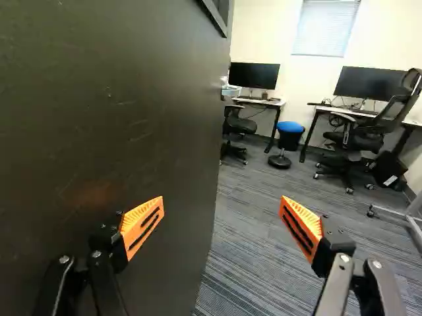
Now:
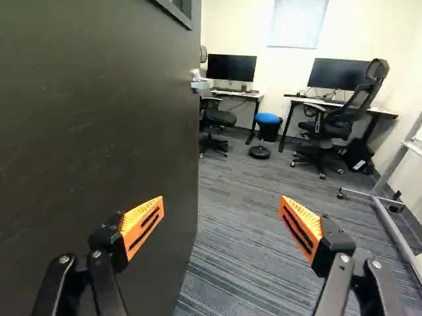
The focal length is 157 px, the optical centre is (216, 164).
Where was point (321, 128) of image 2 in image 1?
[350, 139]
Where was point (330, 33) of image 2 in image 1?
[360, 41]
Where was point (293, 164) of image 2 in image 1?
[317, 176]
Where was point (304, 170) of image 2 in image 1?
[329, 183]
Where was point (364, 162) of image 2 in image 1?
[396, 177]
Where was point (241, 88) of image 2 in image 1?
[262, 96]
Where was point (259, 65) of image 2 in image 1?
[282, 73]
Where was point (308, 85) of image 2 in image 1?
[335, 93]
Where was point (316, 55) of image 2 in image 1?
[344, 63]
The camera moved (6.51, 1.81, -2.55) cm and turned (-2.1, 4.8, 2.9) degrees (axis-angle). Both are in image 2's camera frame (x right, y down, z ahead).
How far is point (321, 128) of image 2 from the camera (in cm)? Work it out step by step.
In image 1: (350, 139)
Lens distortion: small
Corrected for the turn = (350, 139) rotated by (2.1, -4.8, -2.9) degrees = (328, 129)
Parallax in x = 328 − 321 = 7 px, too small to triangulate
Estimated depth ≈ 178.0 cm
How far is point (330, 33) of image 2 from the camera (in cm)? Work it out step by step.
In image 1: (360, 41)
Lens distortion: too large to triangulate
Estimated depth ≈ 213.4 cm
